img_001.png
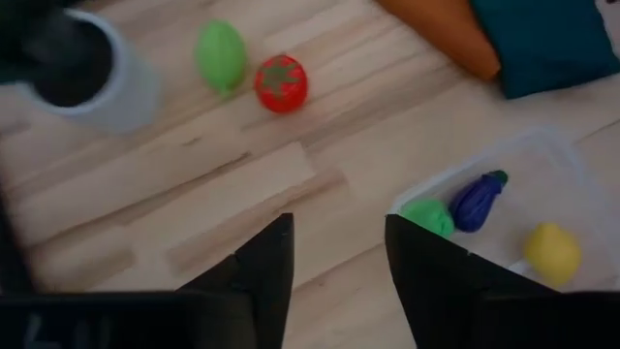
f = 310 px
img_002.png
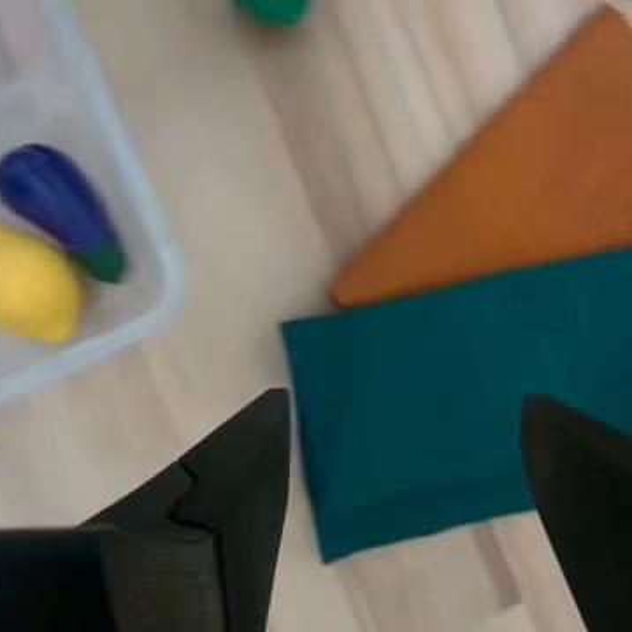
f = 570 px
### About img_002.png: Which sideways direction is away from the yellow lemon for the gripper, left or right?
right

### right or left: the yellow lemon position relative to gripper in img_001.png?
right

